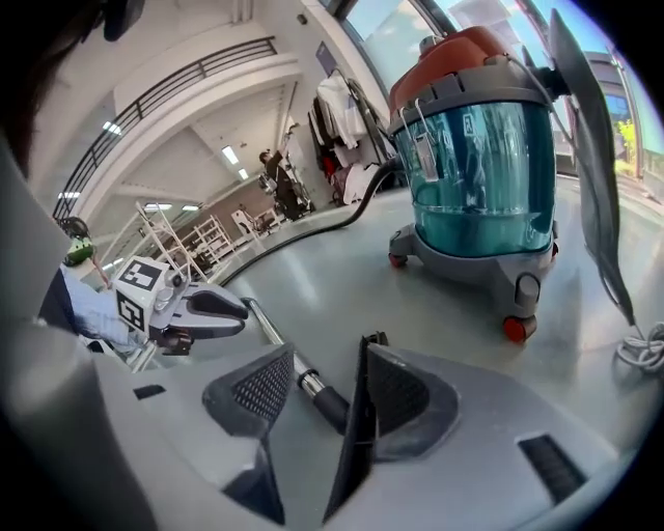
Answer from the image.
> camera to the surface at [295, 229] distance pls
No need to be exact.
~172 centimetres
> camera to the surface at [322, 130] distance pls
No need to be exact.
~151 centimetres
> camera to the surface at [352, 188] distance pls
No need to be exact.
~159 centimetres
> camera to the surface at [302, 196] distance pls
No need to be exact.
~367 centimetres
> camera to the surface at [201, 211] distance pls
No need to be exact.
~493 centimetres
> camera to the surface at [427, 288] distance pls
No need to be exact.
~32 centimetres
